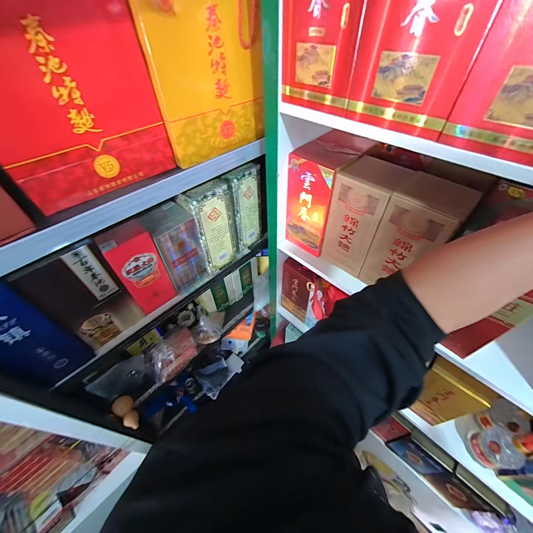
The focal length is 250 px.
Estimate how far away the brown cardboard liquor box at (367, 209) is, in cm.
63.9
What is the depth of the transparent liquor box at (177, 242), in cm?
69.6
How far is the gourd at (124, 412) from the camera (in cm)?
80.0
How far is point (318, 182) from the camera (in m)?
0.625
